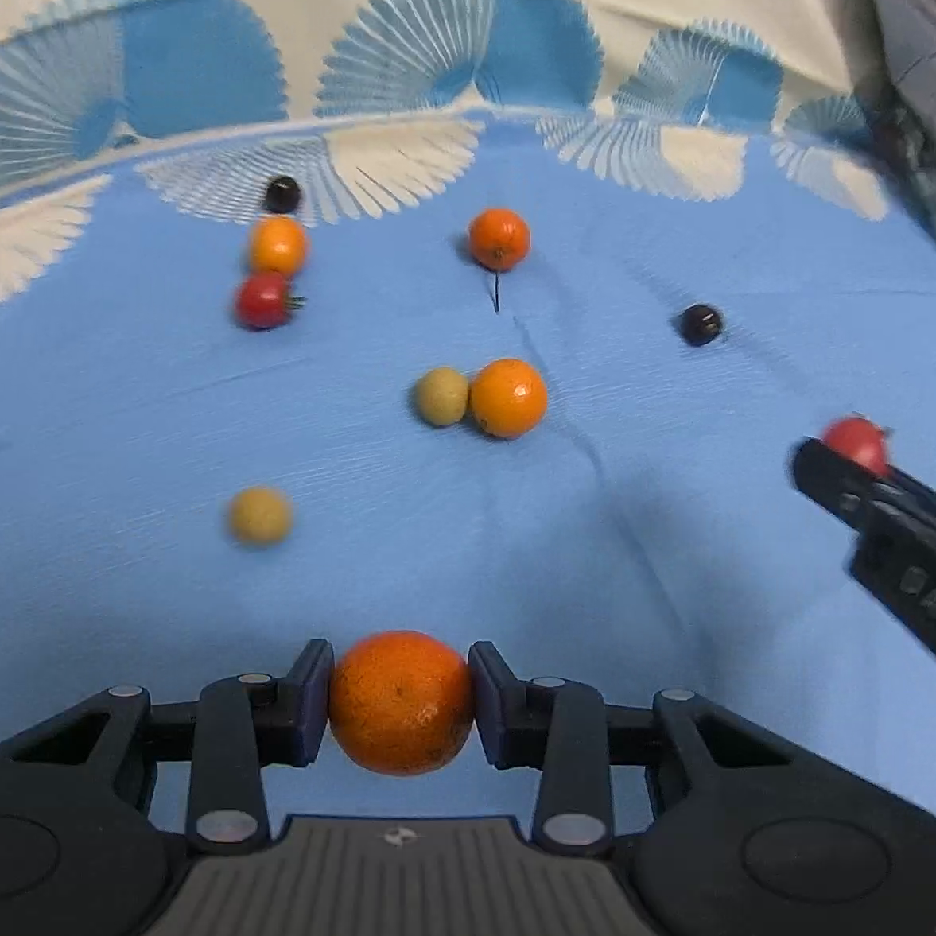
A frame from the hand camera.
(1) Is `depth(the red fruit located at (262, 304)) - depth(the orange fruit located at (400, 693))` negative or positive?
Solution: Positive.
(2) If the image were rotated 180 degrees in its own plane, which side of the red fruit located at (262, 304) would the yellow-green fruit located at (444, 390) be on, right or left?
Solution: Left.
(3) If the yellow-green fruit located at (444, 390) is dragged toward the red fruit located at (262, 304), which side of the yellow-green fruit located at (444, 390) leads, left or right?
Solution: Left.
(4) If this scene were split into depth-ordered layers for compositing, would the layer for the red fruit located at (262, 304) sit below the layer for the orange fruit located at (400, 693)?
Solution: Yes.
